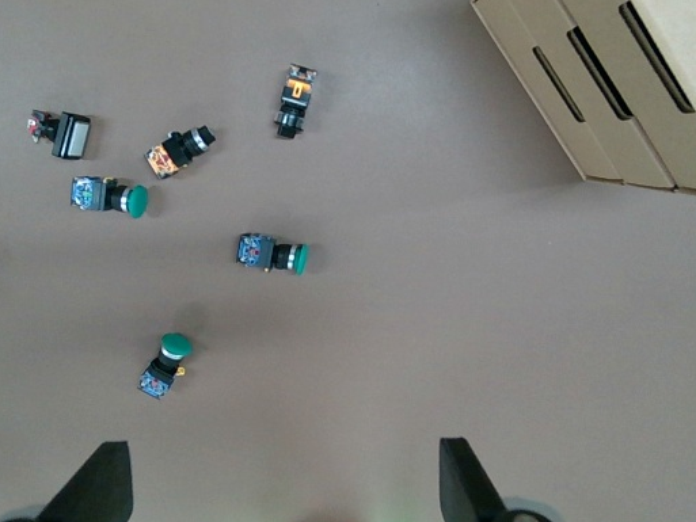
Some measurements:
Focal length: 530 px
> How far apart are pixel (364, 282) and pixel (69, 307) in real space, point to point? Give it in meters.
around 0.368 m
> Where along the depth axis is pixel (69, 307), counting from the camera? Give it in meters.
around 0.636 m
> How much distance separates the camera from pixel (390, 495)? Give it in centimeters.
around 70.8 cm
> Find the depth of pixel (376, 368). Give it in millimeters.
around 667 mm
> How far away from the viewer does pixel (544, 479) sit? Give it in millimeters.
around 708 mm
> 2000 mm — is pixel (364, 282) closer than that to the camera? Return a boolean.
true
